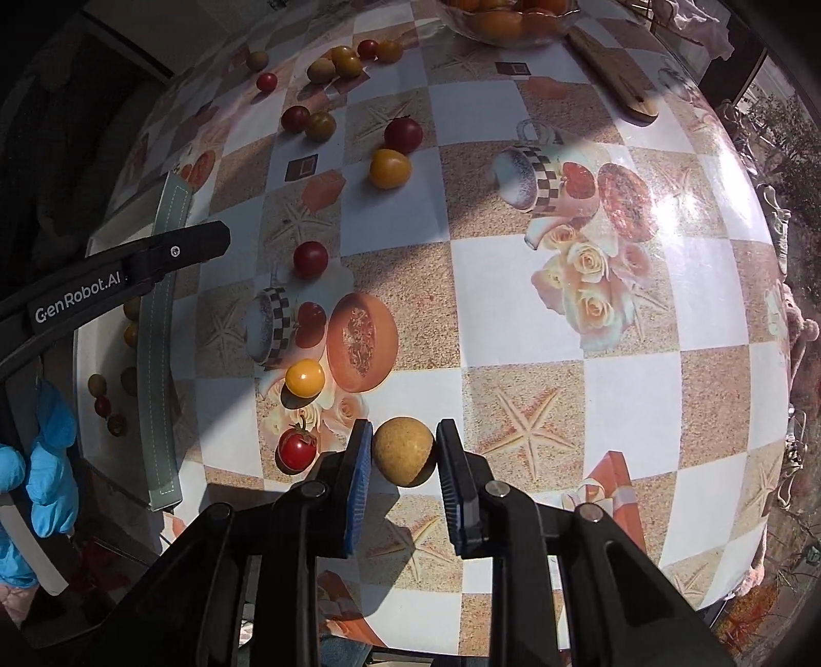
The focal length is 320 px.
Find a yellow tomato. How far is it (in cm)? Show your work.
Position in the image: (306, 376)
Edge pixels: (296, 362), (313, 396)
Apparent size = √((313 − 296)² + (396 − 362)²) = 38 px
True size ≈ 2.0 cm
Distance = focal length × true size / apparent size = 320 × 2.0 / 38 = 16.8 cm
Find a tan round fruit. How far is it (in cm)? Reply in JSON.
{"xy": [403, 452], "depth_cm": 10.8}
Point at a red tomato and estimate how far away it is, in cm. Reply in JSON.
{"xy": [309, 255], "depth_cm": 16.2}
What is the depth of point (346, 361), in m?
0.170
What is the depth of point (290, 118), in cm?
17.8
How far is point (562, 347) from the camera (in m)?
0.141
